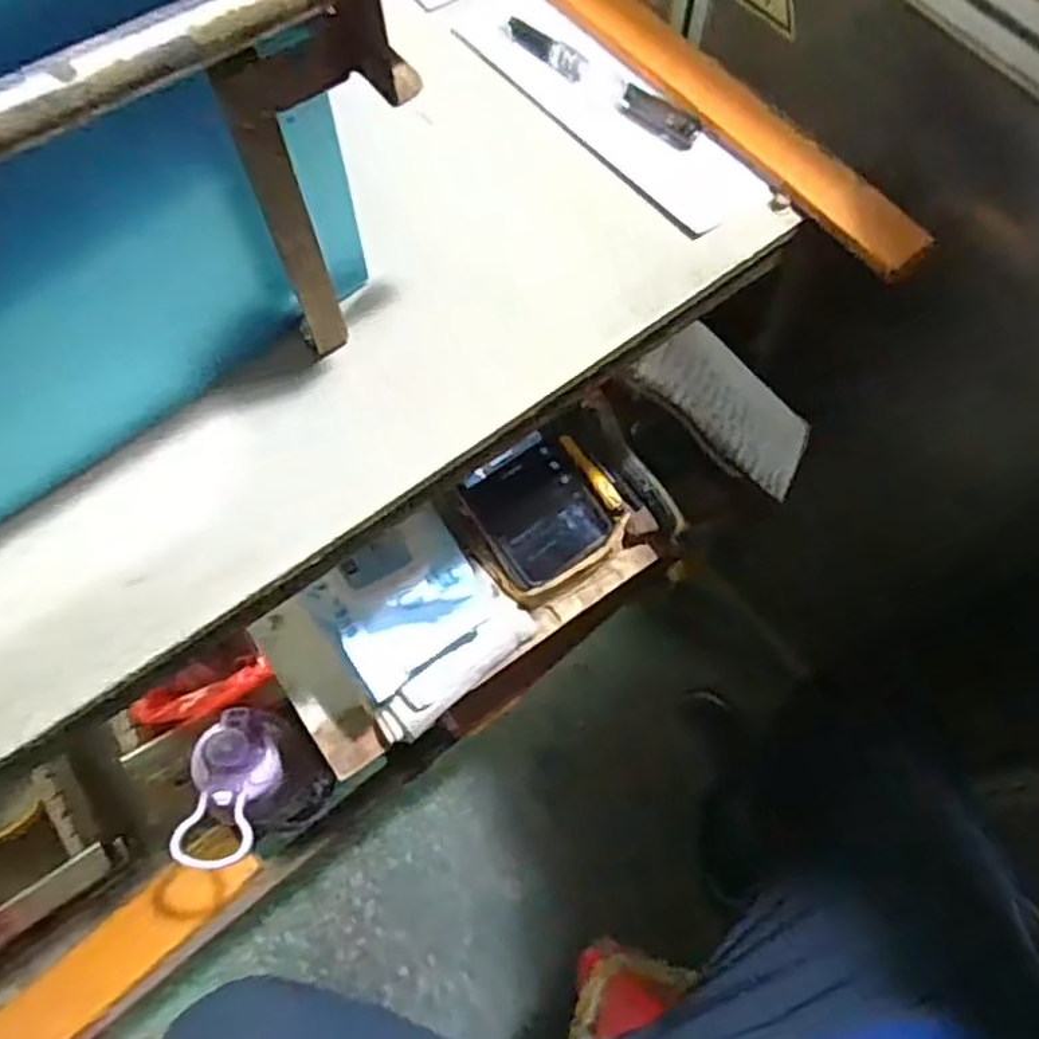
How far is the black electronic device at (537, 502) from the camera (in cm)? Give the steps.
Edges: (501, 455), (574, 568)
Actual size ≈ 9.5 cm
Apparent size = sqrt((574 - 501)^2 + (568 - 455)^2) = 135 px
Focal length ≈ 820 px
Depth = focal length * actual size / apparent size = 820 * 9.5 / 135 = 57.7 cm
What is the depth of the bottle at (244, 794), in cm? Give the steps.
Edges: (190, 780), (336, 780)
Actual size ≈ 12.4 cm
Apparent size = 336 - 190 = 146 px
Depth = focal length * actual size / apparent size = 820 * 12.4 / 146 = 69.6 cm
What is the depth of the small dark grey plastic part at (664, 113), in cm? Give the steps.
Edges: (622, 94), (696, 140)
Actual size ≈ 4.7 cm
Apparent size = sqrt((696 - 622)^2 + (140 - 94)^2) = 87 px
Depth = focal length * actual size / apparent size = 820 * 4.7 / 87 = 44.3 cm
